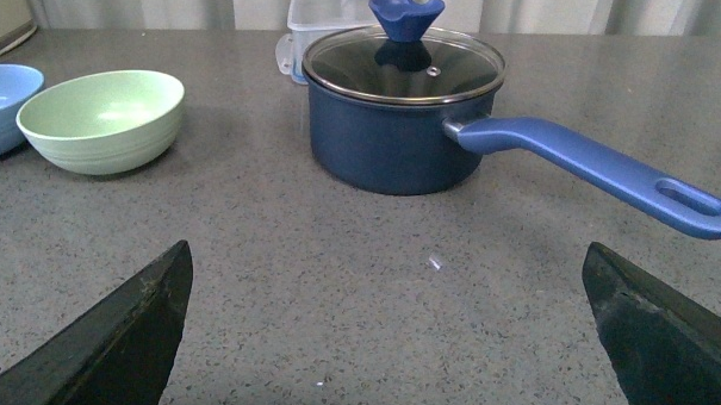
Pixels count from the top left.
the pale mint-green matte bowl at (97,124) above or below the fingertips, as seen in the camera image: above
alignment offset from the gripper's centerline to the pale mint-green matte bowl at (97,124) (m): 0.25 to the left, 0.14 down
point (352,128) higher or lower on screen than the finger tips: higher
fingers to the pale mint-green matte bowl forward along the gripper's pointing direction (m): 0.34
